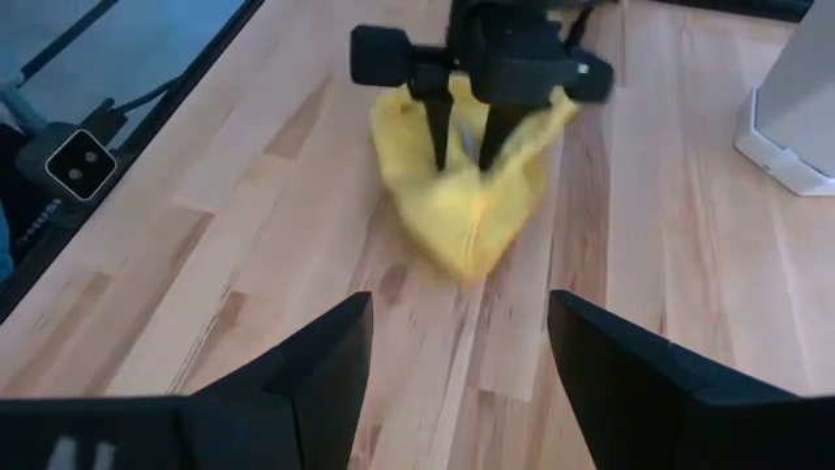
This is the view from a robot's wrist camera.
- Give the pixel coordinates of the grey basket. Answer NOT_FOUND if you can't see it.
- NOT_FOUND
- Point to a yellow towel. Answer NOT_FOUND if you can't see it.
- (455, 214)
